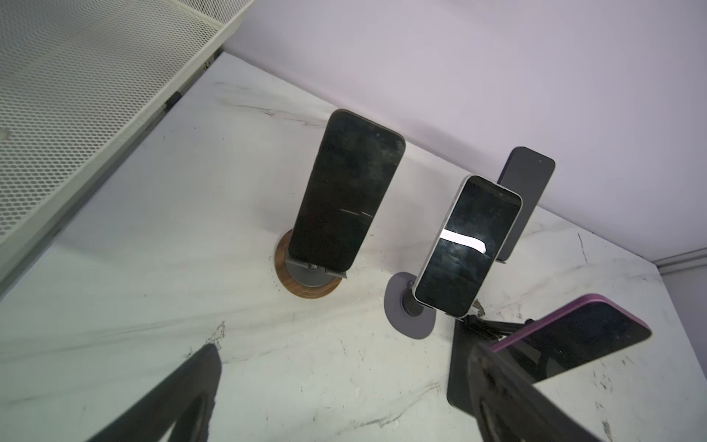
If you stood facing the lens, would the dark phone located at (528, 168) be on your right compared to the black phone located at (362, 149)?
no
Rotate this picture by 180°. Which side is the dark phone located at (528, 168) on relative to the black phone located at (362, 149), left or right?
left
